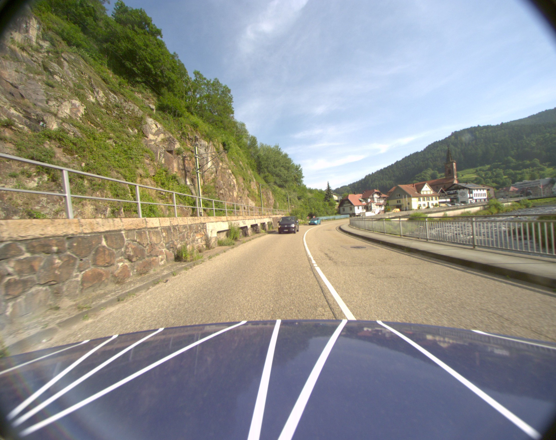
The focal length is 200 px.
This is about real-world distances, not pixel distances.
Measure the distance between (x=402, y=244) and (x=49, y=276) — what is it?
12.8 m

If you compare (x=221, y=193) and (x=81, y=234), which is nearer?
(x=81, y=234)

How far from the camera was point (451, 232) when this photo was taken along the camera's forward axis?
8.02 m

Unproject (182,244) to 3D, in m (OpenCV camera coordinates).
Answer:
(-3.92, 0.91, 7.92)

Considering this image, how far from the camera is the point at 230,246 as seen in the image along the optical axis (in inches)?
454

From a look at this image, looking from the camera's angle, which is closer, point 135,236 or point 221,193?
point 135,236

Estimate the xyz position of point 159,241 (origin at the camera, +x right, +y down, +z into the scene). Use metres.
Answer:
(-4.00, 0.63, 6.51)

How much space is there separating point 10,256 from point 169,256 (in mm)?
4101

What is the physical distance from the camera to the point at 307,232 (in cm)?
2408

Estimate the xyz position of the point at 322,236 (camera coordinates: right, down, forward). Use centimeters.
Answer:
(426, 135, 1921)

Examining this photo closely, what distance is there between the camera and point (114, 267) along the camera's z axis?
474 centimetres

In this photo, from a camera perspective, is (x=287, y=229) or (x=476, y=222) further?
(x=287, y=229)

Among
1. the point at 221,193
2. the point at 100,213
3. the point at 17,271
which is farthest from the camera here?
the point at 221,193

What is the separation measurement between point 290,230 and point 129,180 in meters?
15.1

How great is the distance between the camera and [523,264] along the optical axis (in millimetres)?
5477

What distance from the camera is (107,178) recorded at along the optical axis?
12.8 m

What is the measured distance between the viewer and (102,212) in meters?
11.5

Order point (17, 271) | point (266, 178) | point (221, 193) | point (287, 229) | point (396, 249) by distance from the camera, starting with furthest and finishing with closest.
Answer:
point (266, 178)
point (221, 193)
point (287, 229)
point (396, 249)
point (17, 271)

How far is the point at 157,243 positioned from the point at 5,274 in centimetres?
354

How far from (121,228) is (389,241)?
12715 mm

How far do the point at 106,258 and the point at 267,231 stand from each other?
840 inches

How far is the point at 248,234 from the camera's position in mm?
18058

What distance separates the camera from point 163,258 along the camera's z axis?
6614mm
